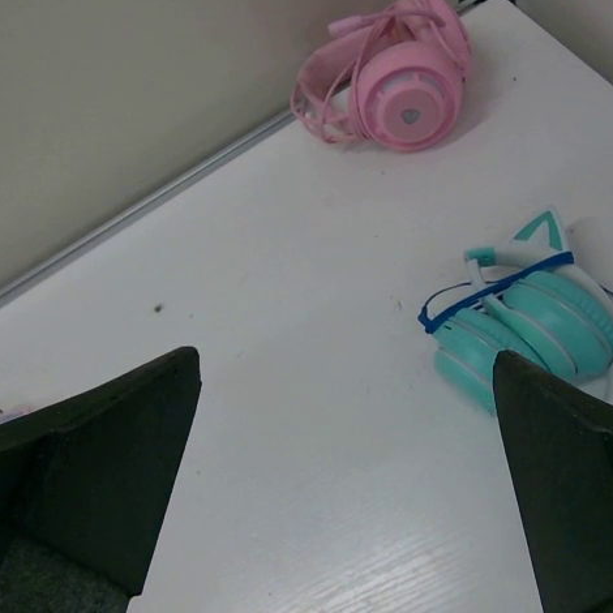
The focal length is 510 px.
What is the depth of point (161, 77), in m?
0.565
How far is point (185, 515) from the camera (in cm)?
45.3
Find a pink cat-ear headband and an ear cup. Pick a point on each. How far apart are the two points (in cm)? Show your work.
Pink cat-ear headband: pixel (402, 58), depth: about 46.6 cm
Ear cup: pixel (406, 97), depth: about 47.8 cm
Offset across the image: about 3.2 cm
Depth offset = 47.8 - 46.6 = 1.2 cm
Straight-line distance = sqrt(offset across the image^2 + depth offset^2) = sqrt(3.2^2 + 1.2^2) = 3.4 cm
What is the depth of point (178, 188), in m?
0.651
